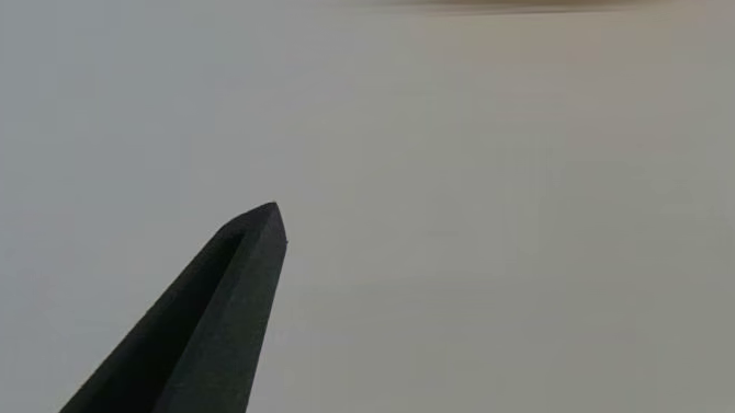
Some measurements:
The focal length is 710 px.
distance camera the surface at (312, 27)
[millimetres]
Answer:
386 millimetres
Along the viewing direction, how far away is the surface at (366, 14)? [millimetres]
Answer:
390 millimetres
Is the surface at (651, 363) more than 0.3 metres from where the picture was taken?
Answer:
no
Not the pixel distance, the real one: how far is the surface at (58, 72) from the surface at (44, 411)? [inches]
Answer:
8.4 inches
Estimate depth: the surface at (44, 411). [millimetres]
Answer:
219 millimetres
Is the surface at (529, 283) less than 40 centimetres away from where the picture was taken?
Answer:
yes
